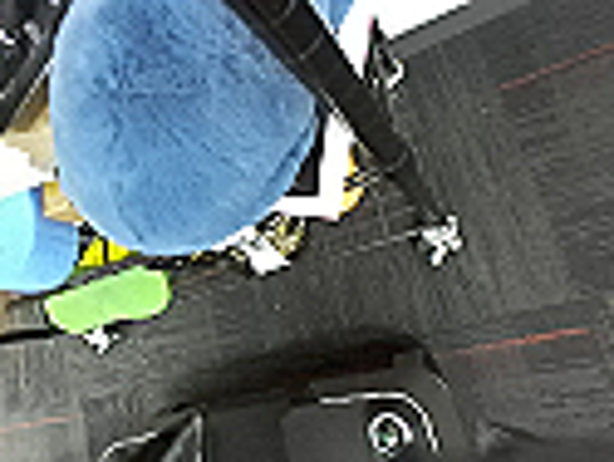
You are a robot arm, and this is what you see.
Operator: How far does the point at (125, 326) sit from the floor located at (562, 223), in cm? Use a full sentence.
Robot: distance from the floor located at (562, 223) to the point at (125, 326) is roughly 107.6 centimeters
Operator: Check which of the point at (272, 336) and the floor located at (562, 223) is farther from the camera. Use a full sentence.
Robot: Depth comparison of the point at (272, 336) and the floor located at (562, 223): the farther is the point at (272, 336).
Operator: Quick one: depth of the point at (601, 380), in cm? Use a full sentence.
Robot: The point at (601, 380) lies at roughly 76.6 centimeters from the camera.
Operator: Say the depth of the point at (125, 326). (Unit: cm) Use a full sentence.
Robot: Relative to the camera, the point at (125, 326) sits at a depth of 117.3 centimeters.
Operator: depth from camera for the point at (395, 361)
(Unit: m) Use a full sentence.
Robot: The camera is separated from the point at (395, 361) by 0.796 meters.
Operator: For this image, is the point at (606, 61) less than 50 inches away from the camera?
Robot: yes
